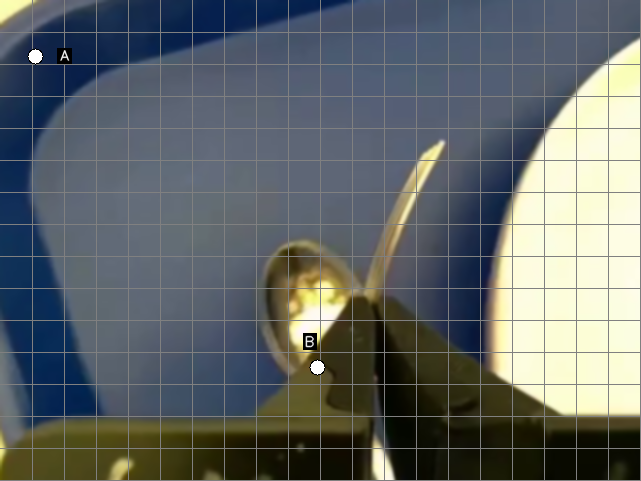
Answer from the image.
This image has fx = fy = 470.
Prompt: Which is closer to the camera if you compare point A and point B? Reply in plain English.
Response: Point B sits closer.

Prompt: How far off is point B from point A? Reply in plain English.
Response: Looks like 14.9 cm.

